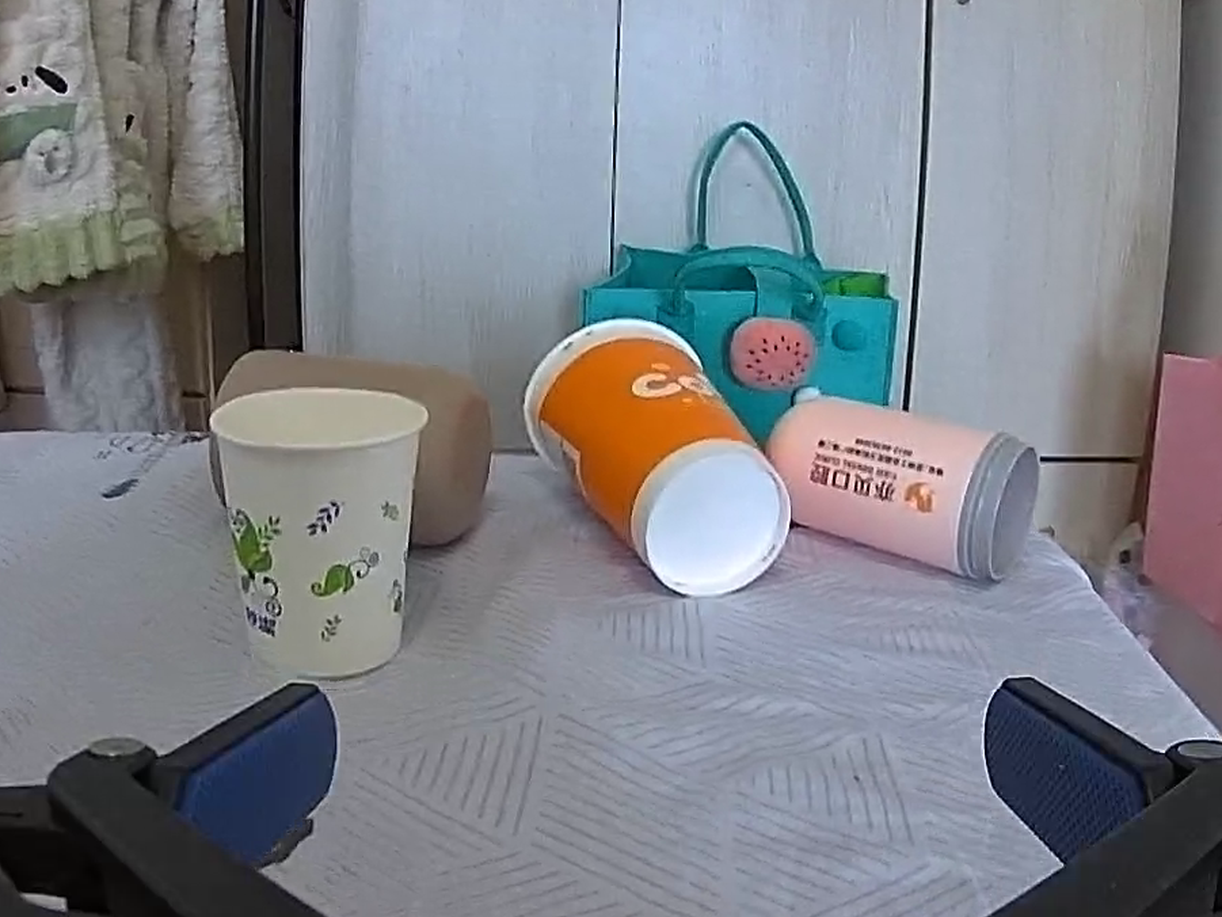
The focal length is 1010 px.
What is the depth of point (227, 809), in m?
0.09
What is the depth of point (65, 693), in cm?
27.4
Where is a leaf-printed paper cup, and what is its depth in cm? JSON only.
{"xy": [316, 463], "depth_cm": 27.6}
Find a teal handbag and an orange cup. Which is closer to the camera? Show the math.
Teal handbag: pixel (768, 322), depth ≈ 91.6 cm
Orange cup: pixel (625, 407), depth ≈ 40.9 cm
Depths: 40.9 < 91.6
Closer to the camera: orange cup
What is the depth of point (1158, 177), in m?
1.12
